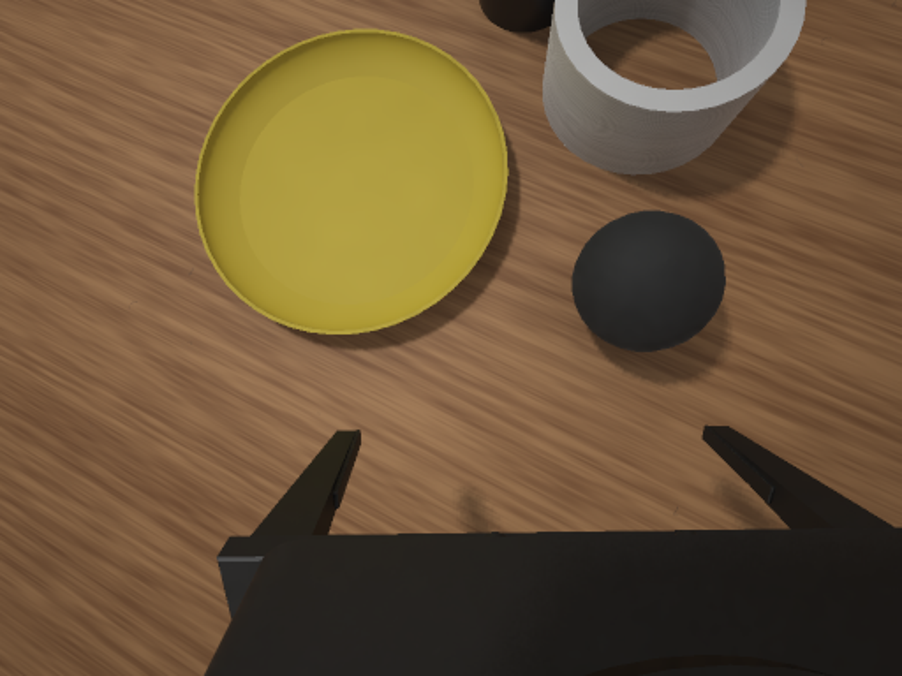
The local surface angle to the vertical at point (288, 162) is 90 deg.
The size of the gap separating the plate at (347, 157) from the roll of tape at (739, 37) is 1 inch.
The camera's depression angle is 81 deg.
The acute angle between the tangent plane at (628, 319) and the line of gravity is 38 deg.
